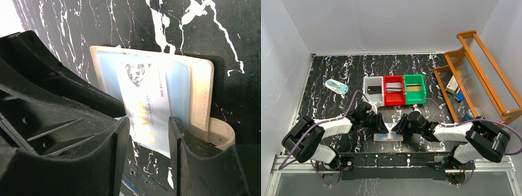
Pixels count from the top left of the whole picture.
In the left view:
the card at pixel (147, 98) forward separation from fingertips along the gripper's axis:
1.9 cm
